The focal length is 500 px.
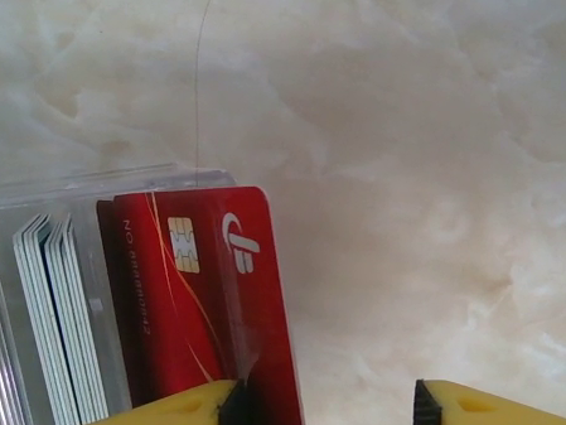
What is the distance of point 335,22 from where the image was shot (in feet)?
0.511

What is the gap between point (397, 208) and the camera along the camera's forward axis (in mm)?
164

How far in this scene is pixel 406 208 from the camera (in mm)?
164

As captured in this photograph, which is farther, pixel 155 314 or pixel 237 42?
pixel 237 42

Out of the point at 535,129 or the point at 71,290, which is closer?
the point at 71,290

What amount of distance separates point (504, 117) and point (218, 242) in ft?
0.384

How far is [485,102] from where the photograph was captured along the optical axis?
15.9cm

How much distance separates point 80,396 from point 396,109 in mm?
119

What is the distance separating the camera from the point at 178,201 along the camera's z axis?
0.315 feet

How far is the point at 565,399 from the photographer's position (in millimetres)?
173

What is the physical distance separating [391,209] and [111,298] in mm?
95

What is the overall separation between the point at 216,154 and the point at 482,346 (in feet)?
0.373

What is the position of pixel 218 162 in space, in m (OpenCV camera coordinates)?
(-0.020, -0.016, 0.162)

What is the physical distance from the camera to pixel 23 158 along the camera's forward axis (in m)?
0.161

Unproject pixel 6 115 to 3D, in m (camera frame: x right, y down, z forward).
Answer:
(-0.084, -0.030, 0.159)

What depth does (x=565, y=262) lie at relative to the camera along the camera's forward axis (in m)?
0.167

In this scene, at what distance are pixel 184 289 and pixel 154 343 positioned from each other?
0.71 inches

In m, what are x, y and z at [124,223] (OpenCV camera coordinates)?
(-0.033, 0.002, 0.107)

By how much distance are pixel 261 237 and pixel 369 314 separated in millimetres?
100

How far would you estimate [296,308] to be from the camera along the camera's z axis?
0.551 ft
